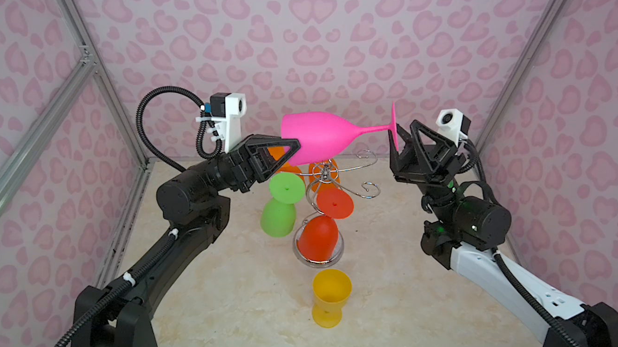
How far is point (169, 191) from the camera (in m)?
0.506
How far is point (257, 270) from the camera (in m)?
0.968
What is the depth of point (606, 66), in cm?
76.5
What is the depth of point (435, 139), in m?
0.524
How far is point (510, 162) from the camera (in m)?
1.089
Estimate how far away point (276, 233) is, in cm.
82.4
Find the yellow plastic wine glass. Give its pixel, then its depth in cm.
(331, 288), 82.2 cm
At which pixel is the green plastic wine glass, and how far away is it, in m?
(286, 189), 0.713 m
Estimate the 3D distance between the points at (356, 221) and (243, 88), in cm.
53.2
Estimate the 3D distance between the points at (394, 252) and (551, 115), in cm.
54.8
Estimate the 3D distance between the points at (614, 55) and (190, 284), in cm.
111.9
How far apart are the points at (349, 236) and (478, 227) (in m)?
0.530
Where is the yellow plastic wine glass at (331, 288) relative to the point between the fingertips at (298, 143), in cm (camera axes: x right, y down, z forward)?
8.5, 30.6, 30.0
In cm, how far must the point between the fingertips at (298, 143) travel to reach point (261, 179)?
8.0
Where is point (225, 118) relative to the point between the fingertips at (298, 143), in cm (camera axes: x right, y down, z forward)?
-10.7, -3.6, -0.8
